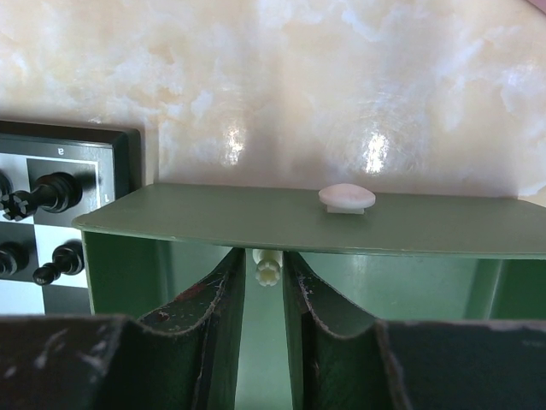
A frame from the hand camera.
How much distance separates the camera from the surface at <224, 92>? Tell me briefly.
The camera is 15.4cm from the surface at <224, 92>.

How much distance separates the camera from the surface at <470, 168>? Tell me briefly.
The camera is 15.9cm from the surface at <470, 168>.

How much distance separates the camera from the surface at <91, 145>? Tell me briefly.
The camera is 14.5cm from the surface at <91, 145>.

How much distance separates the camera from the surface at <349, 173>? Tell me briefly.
The camera is 16.2cm from the surface at <349, 173>.

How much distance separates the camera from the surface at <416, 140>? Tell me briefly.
The camera is 15.6cm from the surface at <416, 140>.

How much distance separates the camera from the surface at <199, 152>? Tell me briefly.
The camera is 16.2cm from the surface at <199, 152>.

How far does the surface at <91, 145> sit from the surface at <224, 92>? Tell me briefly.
About 6.3cm apart.

